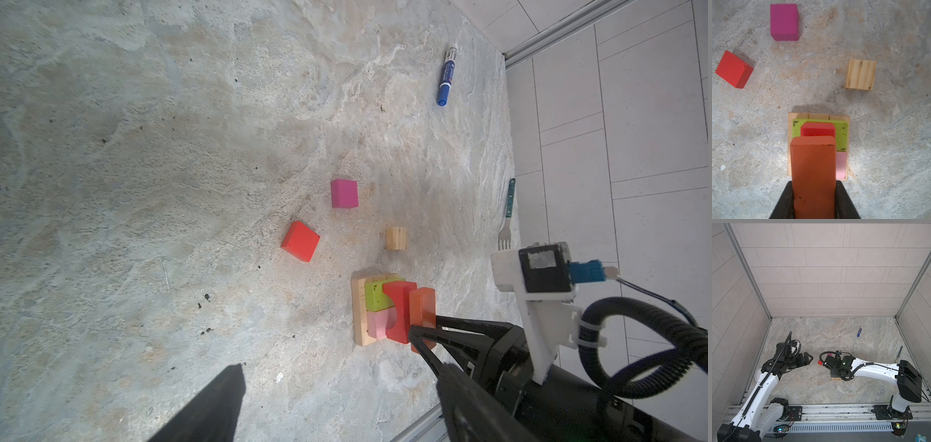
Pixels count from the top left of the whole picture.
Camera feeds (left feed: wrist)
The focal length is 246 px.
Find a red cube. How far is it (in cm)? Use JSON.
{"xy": [301, 241], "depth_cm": 25.4}
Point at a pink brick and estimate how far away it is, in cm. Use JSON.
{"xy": [377, 323], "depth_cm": 29.1}
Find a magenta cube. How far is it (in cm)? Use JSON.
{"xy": [344, 193], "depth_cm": 29.2}
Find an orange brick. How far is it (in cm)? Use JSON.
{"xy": [421, 308], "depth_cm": 25.9}
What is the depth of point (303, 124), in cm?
28.2
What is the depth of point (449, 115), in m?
0.485
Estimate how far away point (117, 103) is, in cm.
18.6
